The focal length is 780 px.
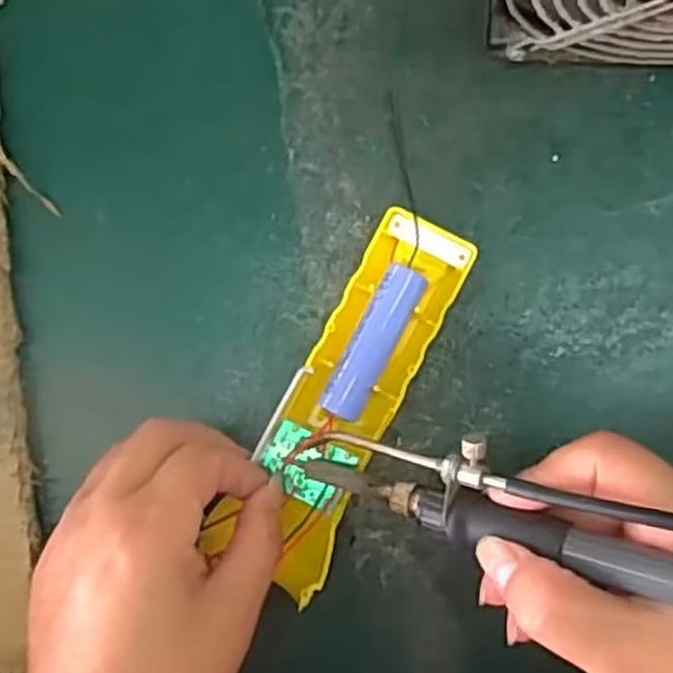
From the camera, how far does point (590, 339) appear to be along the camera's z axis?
0.33 m

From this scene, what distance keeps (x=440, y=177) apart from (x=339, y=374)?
99 mm

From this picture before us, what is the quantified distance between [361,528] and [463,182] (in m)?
0.16

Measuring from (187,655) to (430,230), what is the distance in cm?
18.4

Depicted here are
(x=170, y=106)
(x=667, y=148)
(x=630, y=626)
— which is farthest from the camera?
(x=170, y=106)

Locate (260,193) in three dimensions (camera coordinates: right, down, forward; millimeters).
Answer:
(-33, -65, 350)

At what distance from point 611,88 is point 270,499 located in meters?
0.23

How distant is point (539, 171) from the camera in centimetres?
33.1

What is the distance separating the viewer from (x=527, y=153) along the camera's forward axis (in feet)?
1.09

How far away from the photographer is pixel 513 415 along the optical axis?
1.085 feet

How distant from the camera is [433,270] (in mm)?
327

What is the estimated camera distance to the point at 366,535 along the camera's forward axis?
0.34 metres

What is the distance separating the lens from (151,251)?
35.9 centimetres

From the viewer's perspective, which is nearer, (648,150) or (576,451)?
(576,451)

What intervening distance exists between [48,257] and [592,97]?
254mm

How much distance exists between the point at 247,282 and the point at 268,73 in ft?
0.31

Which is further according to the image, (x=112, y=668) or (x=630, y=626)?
(x=112, y=668)

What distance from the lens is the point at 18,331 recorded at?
358 mm

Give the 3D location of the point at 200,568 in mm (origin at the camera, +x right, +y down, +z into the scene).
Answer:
(-44, 77, 273)

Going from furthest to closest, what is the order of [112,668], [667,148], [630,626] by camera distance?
[667,148] > [112,668] > [630,626]

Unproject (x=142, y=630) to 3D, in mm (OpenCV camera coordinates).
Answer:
(-59, 90, 252)

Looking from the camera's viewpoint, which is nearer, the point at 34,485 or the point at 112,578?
the point at 112,578

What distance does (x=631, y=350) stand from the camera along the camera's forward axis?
32.5 cm
